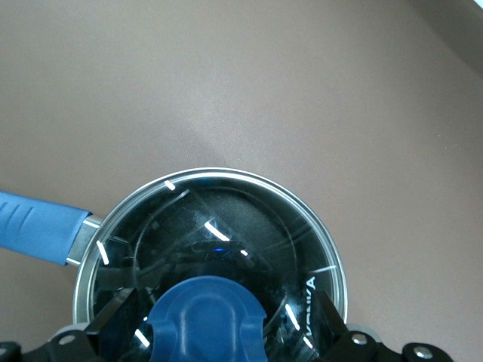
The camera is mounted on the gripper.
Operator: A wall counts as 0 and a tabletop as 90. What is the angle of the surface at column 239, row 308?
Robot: 55°
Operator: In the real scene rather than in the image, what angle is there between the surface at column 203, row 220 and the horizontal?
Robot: 6°
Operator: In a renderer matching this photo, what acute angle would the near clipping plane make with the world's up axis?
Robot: 86°
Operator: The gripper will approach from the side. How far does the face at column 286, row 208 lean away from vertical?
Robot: 29°
